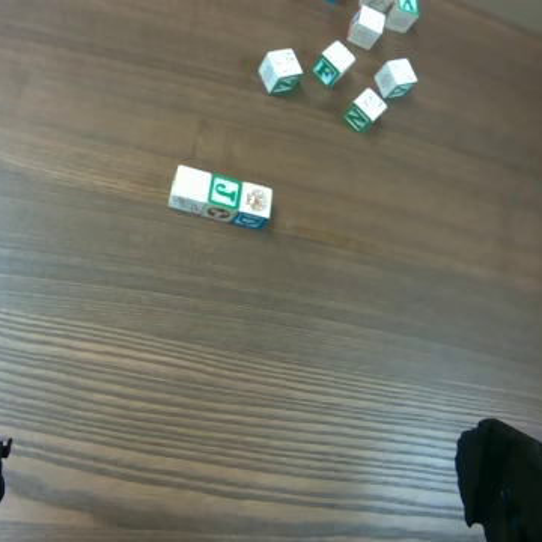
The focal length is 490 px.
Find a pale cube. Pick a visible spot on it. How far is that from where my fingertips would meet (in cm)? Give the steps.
Where the fingertips would meet: at (235, 445), depth: about 9.5 cm
Pale cube: at (279, 70), depth: about 49.8 cm
Ahead = object depth - fingertip depth = 49.8 - 9.5 = 40.3 cm
Right of the fingertips: about 4.1 cm
Down from the fingertips: about -24.1 cm
Straight-line distance = sqrt(ahead^2 + right^2 + down^2) = sqrt(40.3^2 + 4.1^2 + (-24.1)^2) = 47.1 cm
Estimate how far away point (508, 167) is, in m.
0.596
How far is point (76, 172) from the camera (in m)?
0.436
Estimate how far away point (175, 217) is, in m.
0.452
